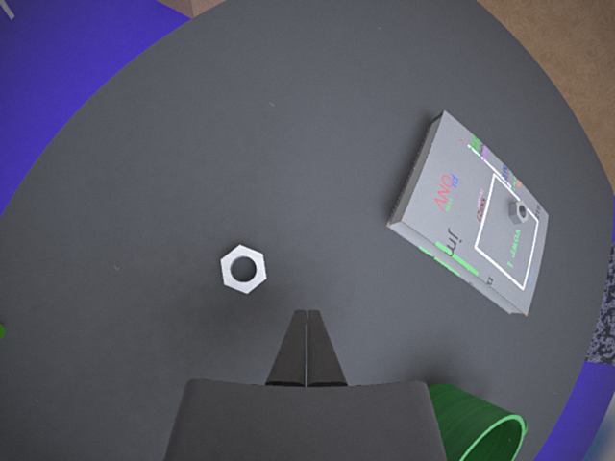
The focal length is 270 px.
the book located at (472, 215) depth value = 18.8 cm
the surface at (212, 241) → the surface at (20, 148) length = 141.4 cm
the mug located at (472, 424) depth from viewpoint = 11.9 cm
the nut located at (228, 269) observed depth = 15.7 cm
which nearer the surface at (212, 241) or the surface at (187, 3) = the surface at (212, 241)
